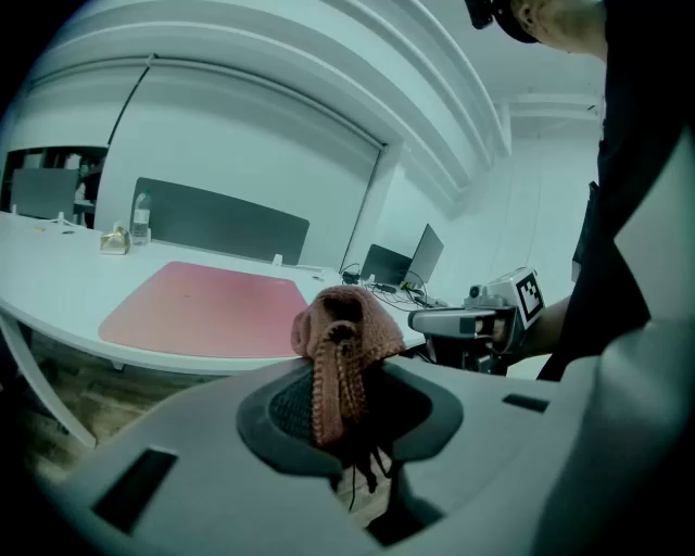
Camera distance of the reddish-brown knitted cloth located at <345, 331> in centimeters? No need to be exact.
9 centimetres
depth from camera for the spot at pixel <390, 269>
(in centimeters) No need to be exact.
118 centimetres
At what distance from the camera does the spot at pixel <337, 134> appear in centimeters? No need to be exact.
90 centimetres
How much larger is the depth of the spot at pixel <476, 263> than that of the spot at pixel <336, 189> in centimeters? No need to be exact.
33 centimetres
I want to know how far the spot at pixel <270, 350> is from the camera. (in centimeters) No need to be exact.
26 centimetres
